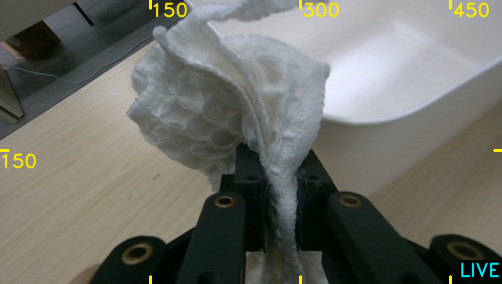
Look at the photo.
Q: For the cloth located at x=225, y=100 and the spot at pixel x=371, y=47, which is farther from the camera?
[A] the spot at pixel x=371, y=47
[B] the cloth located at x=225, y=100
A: [A]
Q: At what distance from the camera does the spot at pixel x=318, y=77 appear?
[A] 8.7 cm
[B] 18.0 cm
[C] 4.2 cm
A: [A]
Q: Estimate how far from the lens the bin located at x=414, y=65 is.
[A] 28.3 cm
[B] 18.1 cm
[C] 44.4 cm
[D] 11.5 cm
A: [A]
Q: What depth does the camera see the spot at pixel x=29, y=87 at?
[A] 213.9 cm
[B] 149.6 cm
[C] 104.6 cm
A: [B]
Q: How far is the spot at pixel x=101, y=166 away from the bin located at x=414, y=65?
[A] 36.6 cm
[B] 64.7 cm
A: [A]
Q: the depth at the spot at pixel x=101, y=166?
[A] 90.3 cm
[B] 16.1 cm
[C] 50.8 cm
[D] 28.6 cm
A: [D]
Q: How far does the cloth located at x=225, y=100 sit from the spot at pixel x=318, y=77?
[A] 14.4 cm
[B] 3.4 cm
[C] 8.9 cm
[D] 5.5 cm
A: [B]
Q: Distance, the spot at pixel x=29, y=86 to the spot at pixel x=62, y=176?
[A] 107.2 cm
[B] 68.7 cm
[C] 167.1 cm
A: [C]
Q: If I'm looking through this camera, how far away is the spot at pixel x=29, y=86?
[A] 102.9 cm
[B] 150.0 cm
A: [B]
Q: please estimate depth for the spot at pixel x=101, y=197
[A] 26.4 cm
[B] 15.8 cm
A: [A]
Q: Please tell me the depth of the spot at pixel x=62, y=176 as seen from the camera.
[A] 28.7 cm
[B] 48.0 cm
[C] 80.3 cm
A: [A]
